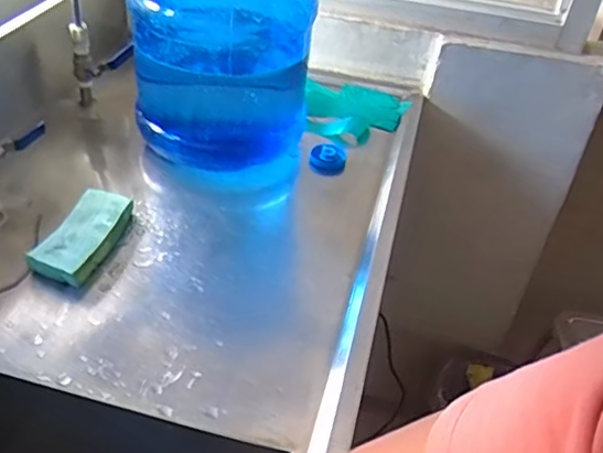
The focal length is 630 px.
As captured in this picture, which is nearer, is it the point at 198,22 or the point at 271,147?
the point at 198,22

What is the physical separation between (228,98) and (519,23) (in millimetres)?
528

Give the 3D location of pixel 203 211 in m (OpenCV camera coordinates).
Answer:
(-0.134, -0.021, 0.856)

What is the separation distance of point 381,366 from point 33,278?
1.098 metres

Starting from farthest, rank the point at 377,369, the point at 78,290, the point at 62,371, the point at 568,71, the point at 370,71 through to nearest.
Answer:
1. the point at 377,369
2. the point at 370,71
3. the point at 568,71
4. the point at 78,290
5. the point at 62,371

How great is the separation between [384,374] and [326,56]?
86.1 centimetres

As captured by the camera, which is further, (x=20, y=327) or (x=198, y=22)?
(x=198, y=22)

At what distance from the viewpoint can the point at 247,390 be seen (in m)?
0.636

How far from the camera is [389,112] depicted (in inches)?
44.12

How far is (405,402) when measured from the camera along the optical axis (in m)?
1.550

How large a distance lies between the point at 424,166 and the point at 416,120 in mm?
140

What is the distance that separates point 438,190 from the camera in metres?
1.266

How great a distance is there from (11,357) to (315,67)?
79.5cm

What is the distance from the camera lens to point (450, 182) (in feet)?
4.096

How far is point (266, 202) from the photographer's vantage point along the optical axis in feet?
3.022

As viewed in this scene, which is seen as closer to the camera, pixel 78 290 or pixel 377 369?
pixel 78 290

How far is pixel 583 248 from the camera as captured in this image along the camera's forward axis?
152.9 cm

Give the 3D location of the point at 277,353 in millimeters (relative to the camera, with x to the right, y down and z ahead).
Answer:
(-26, 138, 685)

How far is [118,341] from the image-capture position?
2.194ft

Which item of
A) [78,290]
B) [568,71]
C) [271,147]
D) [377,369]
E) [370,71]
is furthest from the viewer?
[377,369]

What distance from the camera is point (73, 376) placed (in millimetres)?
627

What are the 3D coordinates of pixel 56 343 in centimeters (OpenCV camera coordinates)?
(-25.7, 12.3, 65.7)

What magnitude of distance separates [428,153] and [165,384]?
2.414 feet
